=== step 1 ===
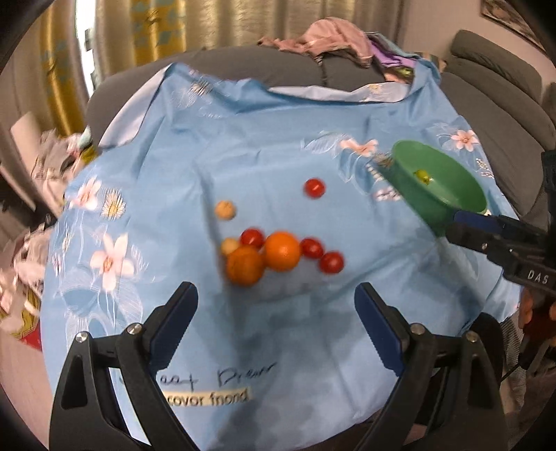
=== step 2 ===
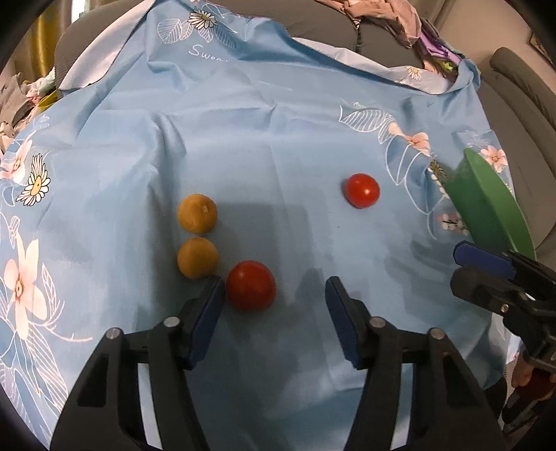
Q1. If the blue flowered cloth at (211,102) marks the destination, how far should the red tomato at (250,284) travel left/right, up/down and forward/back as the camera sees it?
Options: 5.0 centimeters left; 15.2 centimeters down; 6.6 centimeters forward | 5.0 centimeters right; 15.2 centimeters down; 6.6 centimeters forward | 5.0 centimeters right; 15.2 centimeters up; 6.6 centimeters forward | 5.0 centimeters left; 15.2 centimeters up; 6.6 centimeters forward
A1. 5.0 centimeters left; 15.2 centimeters up; 6.6 centimeters forward

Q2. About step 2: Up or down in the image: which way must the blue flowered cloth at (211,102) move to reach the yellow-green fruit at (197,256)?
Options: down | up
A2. down

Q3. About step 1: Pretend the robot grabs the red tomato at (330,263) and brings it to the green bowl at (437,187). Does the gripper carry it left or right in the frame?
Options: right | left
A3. right

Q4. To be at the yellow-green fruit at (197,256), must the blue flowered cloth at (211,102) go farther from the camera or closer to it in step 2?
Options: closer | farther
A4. closer

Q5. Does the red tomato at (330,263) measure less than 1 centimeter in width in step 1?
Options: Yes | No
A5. No

